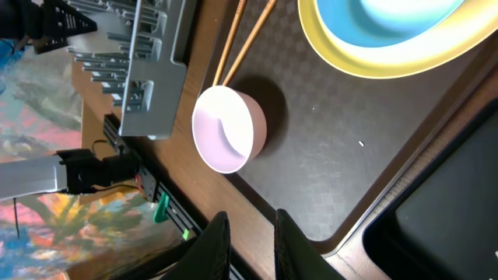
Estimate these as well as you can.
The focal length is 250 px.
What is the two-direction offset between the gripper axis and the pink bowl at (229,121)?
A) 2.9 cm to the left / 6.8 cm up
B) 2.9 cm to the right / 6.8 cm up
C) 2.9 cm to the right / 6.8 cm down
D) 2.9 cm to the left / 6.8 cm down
D
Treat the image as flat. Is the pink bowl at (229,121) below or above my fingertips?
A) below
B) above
B
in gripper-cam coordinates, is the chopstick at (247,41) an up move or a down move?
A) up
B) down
A
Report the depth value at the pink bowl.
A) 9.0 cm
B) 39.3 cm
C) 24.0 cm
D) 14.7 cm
B
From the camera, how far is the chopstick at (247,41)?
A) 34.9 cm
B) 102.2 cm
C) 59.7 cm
A
